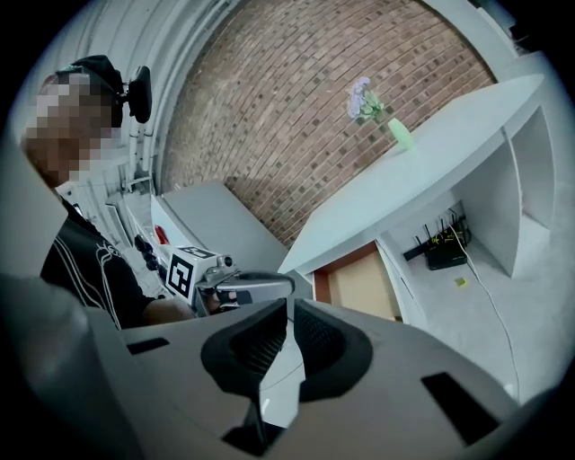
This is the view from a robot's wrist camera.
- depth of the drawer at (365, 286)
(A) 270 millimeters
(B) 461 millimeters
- B
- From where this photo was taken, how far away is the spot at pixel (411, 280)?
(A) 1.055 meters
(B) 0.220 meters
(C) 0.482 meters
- C
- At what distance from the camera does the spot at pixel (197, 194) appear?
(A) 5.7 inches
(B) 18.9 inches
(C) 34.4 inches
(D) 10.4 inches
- C
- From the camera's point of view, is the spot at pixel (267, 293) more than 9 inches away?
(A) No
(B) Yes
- A
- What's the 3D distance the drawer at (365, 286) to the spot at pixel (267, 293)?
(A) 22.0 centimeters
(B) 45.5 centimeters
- B
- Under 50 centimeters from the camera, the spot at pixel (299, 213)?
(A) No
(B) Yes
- A
